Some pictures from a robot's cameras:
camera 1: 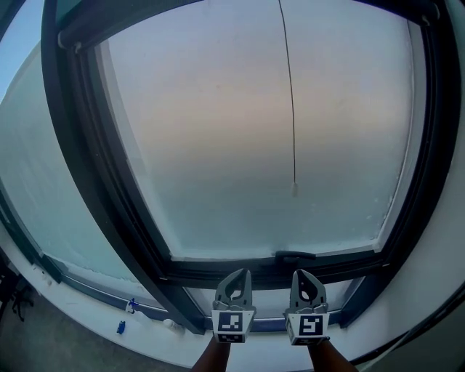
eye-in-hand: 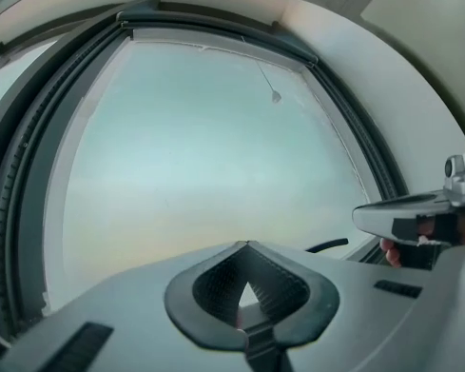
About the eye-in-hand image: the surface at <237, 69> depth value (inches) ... 16
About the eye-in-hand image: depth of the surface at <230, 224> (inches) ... 9
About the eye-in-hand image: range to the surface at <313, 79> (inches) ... 19
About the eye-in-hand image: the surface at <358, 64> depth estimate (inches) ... 13
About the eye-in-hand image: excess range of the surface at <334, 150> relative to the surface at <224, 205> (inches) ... 6
